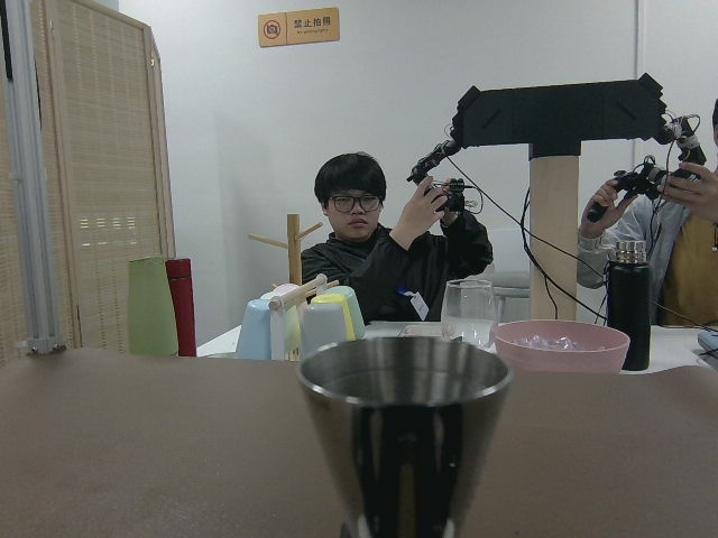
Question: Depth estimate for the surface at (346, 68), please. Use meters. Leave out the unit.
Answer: 2.453

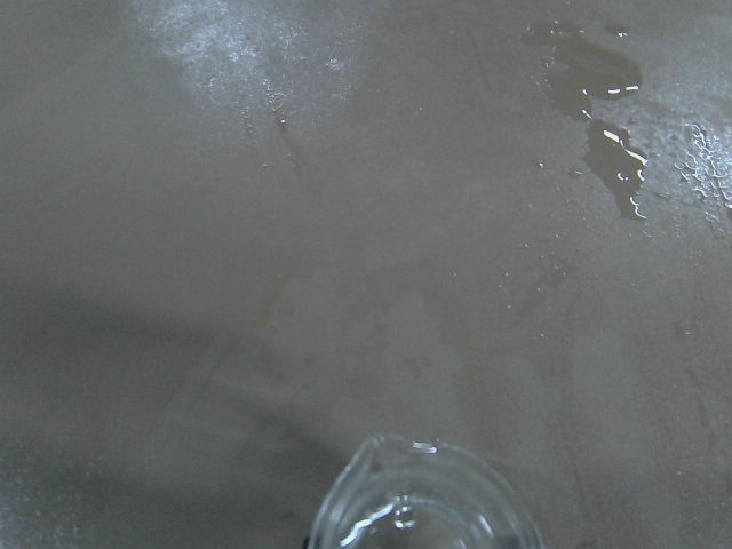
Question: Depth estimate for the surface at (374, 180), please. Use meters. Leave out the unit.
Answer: 0.262

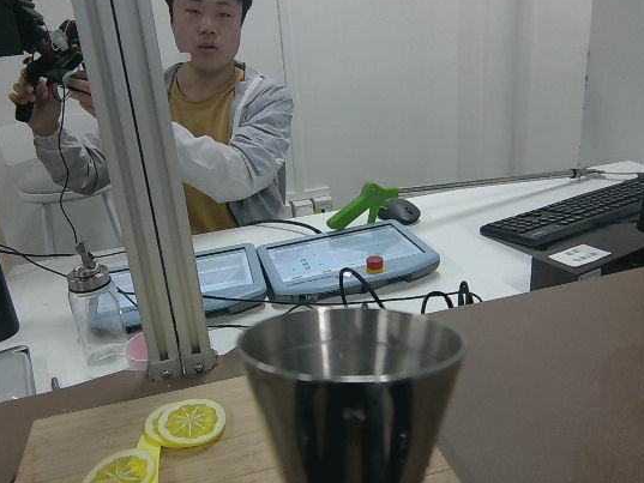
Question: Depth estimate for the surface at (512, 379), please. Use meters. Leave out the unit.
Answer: 0.538

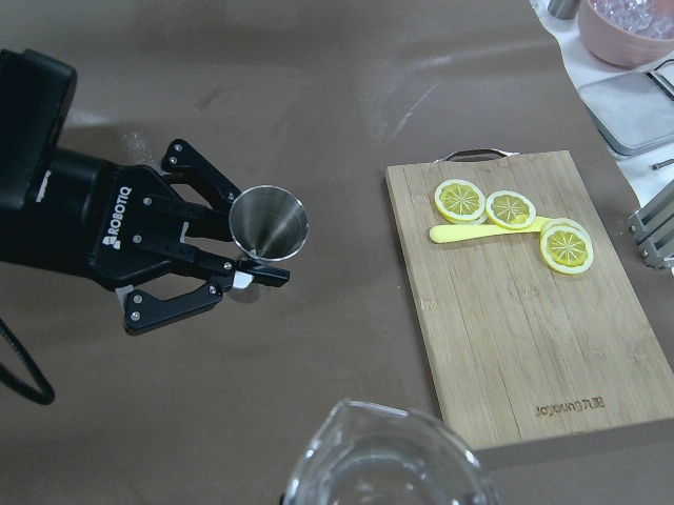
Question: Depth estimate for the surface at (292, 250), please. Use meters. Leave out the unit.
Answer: 0.305

